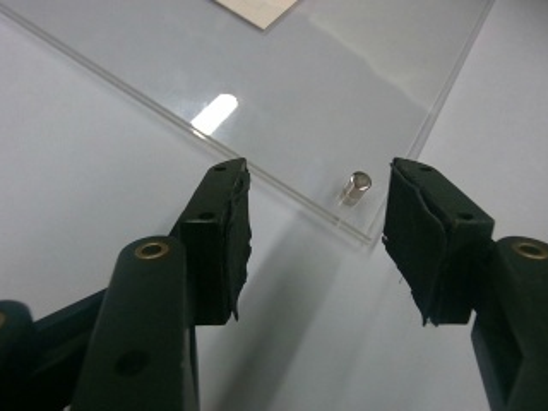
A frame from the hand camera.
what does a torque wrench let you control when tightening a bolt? how tight it gets
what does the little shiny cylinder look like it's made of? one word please metal
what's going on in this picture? two dark gripper fingers are held open near the corner of a clear sheet that has a small shiny cylinder on it.
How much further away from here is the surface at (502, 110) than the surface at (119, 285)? 4.9 inches
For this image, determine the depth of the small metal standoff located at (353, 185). 5.5 inches
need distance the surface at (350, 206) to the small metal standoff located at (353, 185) 0.4 inches
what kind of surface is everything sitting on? it's a plain, smooth, whitish-grey surface.
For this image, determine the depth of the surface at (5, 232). 4.5 inches
